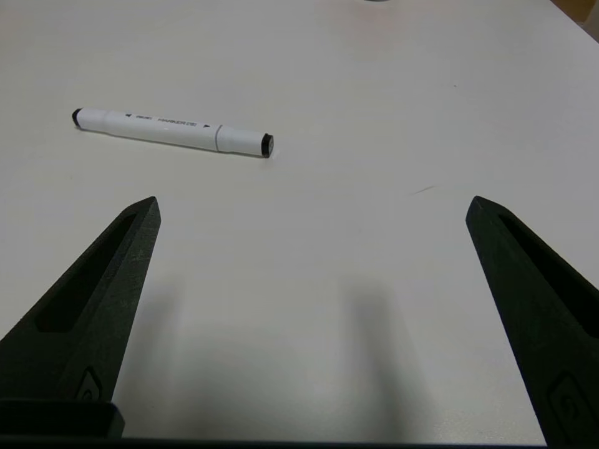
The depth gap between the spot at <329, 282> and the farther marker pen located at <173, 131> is 2.4 inches.
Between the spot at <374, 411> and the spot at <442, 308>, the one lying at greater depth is the spot at <442, 308>.
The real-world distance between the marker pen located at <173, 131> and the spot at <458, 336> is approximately 8.0 inches.
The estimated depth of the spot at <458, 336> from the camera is 7.2 inches.
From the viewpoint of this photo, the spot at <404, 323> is 7.3 inches away.
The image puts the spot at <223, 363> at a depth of 6.7 inches.
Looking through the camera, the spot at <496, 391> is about 6.5 inches away.
